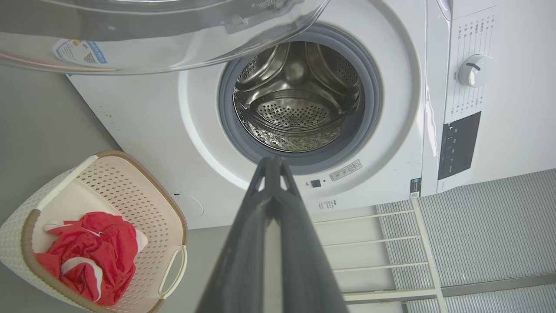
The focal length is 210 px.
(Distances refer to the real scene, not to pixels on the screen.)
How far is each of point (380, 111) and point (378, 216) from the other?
1.57 metres

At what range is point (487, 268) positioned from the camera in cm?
153.4

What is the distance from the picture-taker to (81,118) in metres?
0.48

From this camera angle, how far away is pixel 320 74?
76.8 cm

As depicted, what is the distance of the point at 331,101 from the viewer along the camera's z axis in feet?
2.57

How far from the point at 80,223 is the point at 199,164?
0.853 feet

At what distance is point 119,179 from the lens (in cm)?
45.4

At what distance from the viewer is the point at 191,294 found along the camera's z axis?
27.20 inches

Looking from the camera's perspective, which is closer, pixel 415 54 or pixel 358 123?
pixel 415 54

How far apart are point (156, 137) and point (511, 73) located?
2.504 ft

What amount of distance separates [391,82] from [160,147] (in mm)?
537

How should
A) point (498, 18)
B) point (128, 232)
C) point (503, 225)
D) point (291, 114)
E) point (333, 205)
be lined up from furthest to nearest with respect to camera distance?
point (503, 225) > point (291, 114) > point (333, 205) > point (128, 232) > point (498, 18)

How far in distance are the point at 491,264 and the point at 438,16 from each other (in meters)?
2.13

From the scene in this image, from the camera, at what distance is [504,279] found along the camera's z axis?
1.48 metres

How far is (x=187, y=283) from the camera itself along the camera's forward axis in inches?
27.01

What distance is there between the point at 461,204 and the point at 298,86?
172.8 cm

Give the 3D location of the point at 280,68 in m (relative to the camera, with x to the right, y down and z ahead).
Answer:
(0.012, -0.295, 0.776)

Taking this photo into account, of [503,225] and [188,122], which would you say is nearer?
[188,122]

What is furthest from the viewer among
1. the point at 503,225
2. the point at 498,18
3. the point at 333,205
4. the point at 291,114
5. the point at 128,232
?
the point at 503,225

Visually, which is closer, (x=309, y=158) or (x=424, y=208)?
(x=309, y=158)

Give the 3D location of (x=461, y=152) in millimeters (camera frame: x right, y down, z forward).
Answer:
(418, 8, 472)

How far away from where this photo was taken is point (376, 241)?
166.3cm

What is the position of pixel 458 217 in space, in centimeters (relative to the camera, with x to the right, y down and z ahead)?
(143.1, 54.3, 163.1)
